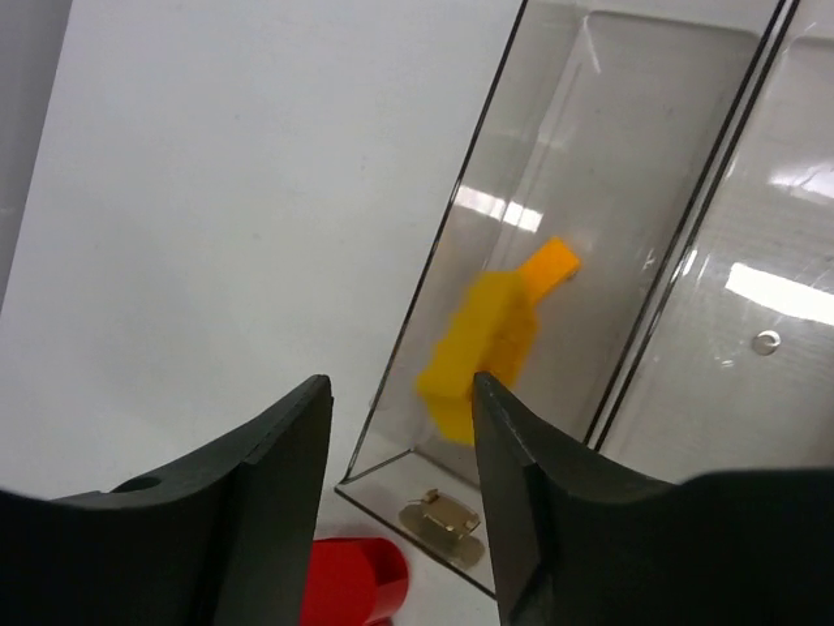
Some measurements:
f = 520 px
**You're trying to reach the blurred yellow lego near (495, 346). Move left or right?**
right

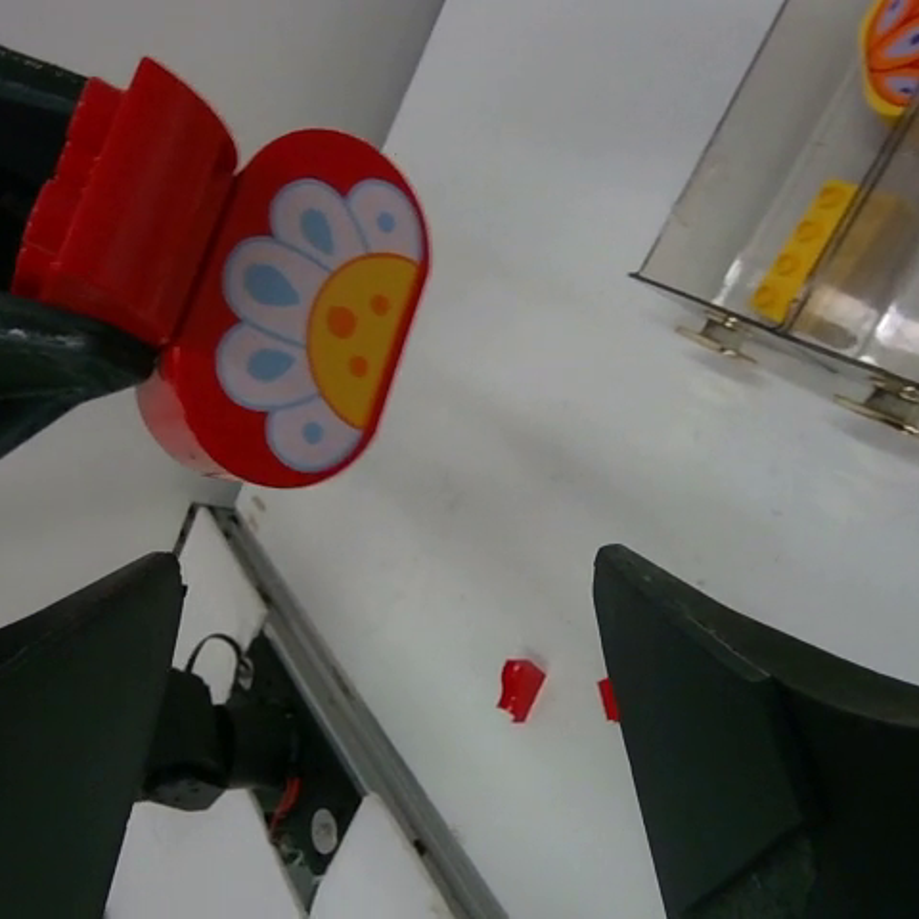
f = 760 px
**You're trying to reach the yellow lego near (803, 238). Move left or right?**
right

